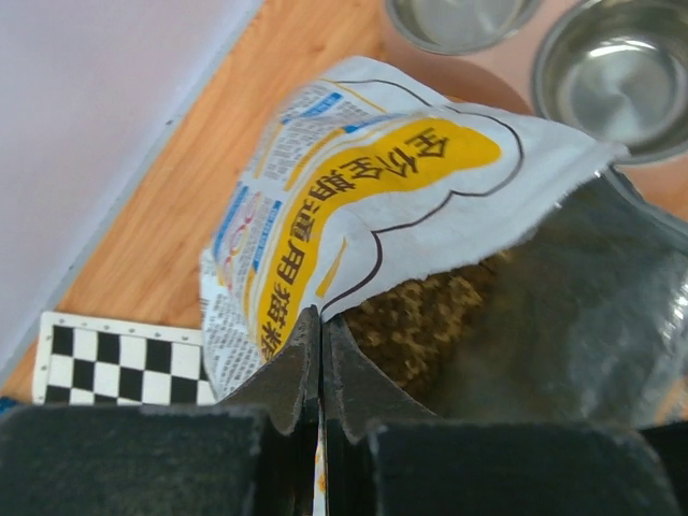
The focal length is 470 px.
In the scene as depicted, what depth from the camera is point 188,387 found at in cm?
50.0

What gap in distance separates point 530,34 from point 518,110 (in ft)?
0.181

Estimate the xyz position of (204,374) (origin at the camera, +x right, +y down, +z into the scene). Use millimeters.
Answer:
(-150, 126, 494)

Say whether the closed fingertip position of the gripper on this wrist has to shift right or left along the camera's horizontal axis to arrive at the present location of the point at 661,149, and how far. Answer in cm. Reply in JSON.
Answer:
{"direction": "right", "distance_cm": 23.7}

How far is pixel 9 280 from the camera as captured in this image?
20.47 inches

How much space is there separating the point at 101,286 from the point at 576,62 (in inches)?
21.31

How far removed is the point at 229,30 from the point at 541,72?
0.330 m

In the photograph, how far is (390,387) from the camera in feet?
0.285

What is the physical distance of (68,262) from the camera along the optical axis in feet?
1.856

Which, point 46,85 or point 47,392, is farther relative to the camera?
point 47,392

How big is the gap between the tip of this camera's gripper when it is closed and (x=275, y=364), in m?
0.053

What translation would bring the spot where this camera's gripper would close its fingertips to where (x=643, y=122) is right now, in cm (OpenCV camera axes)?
(23.9, -12.5, 21.8)

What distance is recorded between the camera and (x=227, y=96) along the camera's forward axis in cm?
50.3

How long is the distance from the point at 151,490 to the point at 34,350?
0.679m

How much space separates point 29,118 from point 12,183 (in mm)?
73

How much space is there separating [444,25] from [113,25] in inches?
11.89

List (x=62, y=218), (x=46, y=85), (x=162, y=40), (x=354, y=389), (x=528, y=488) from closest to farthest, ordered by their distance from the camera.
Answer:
(x=528, y=488) → (x=354, y=389) → (x=46, y=85) → (x=162, y=40) → (x=62, y=218)

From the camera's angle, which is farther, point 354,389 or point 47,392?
point 47,392

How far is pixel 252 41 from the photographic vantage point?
49.6 cm

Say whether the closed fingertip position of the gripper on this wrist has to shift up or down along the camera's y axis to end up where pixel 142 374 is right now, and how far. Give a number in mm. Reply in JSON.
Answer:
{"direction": "down", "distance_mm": 115}

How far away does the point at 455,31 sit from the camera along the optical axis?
42.6cm

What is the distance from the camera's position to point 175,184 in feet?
1.705

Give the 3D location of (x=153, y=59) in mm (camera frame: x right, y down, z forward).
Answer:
(-196, -204, 469)

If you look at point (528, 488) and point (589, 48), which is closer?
point (528, 488)

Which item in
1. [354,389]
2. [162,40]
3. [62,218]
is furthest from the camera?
[62,218]

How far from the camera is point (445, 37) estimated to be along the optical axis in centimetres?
42.7

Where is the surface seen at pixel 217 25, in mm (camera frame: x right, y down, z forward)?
(-136, -251, 495)
